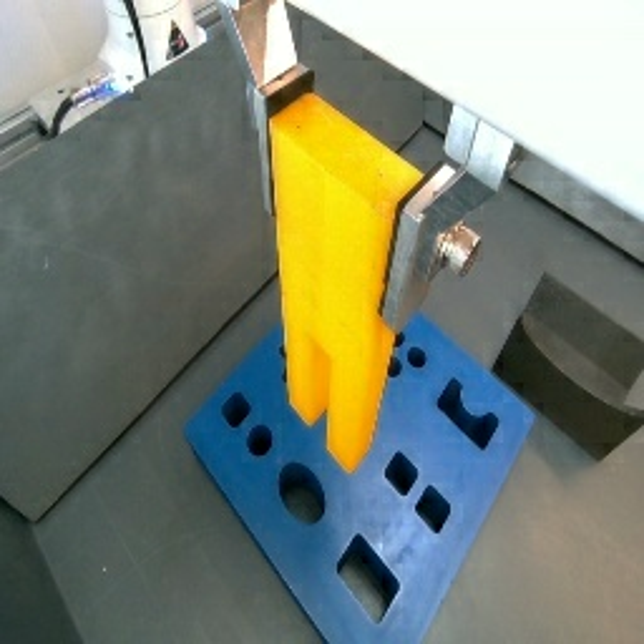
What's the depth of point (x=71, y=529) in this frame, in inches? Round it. Around 14 in
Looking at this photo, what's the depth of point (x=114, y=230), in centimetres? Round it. Around 38 cm
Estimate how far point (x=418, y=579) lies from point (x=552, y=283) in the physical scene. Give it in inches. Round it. Around 12 in
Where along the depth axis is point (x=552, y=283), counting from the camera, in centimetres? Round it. Around 43 cm
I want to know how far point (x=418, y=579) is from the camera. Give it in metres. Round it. Around 0.30 m
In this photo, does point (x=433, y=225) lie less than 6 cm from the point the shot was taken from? No
